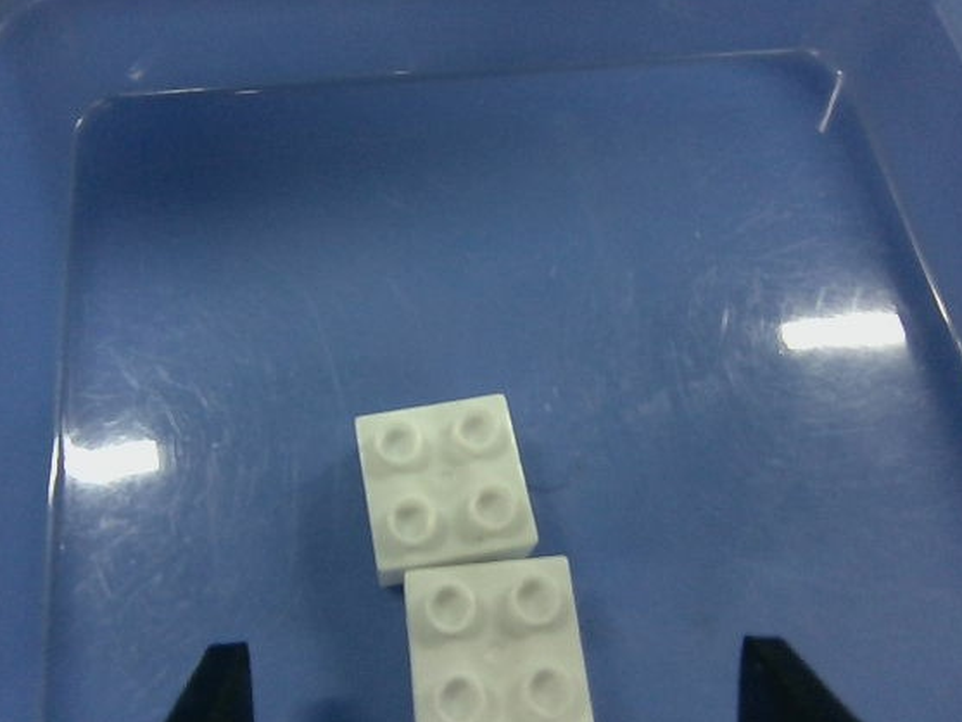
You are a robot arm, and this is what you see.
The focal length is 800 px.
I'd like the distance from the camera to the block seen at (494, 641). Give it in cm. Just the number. 14.4
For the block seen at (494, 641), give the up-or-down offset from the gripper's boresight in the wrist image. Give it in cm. up: 1.1
